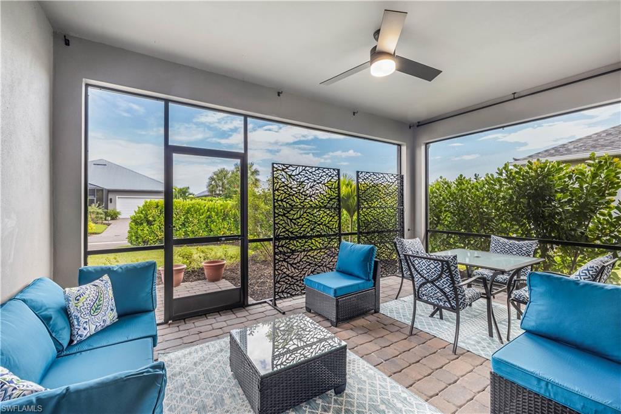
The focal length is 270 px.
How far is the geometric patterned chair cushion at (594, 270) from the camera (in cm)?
225.6
